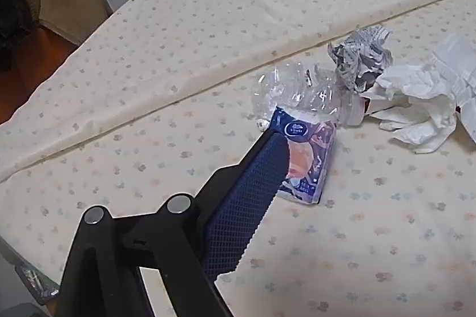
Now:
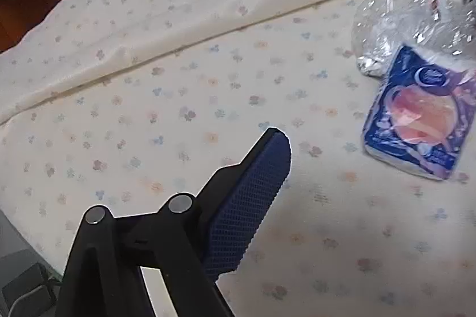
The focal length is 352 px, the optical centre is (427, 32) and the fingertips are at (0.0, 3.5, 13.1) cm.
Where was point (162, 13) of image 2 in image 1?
[117, 93]
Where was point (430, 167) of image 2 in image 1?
[299, 195]
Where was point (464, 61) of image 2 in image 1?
[320, 115]
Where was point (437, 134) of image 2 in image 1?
[302, 170]
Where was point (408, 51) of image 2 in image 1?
[280, 112]
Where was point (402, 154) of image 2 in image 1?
[279, 186]
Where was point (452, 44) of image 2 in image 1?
[318, 103]
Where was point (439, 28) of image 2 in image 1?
[311, 91]
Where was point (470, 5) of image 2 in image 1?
[335, 70]
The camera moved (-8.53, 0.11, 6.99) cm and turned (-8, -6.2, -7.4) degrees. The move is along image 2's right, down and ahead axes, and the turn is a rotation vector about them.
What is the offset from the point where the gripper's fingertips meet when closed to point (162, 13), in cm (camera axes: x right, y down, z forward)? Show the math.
Match in image 1: (117, 93)
Lens distortion: too large to triangulate
Depth by eye ≈ 21.4 cm
Right of the camera ≈ -20.4 cm
Down from the camera ≈ -1.4 cm
Offset = (right, down, depth) - fingertips = (-20.4, -1.4, 21.4) - (0.0, 3.5, 13.1) = (-20.4, -4.9, 8.3) cm
Is that point where the fingertips would close? no
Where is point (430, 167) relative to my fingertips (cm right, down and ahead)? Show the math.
Match in image 1: (299, 195)
Lens distortion: too large to triangulate
Depth by eye ≈ 18.7 cm
Right of the camera ≈ 0.2 cm
Down from the camera ≈ 7.6 cm
Offset = (right, down, depth) - fingertips = (0.2, 7.6, 18.7) - (0.0, 3.5, 13.1) = (0.2, 4.1, 5.6) cm
Is that point where the fingertips would close? no
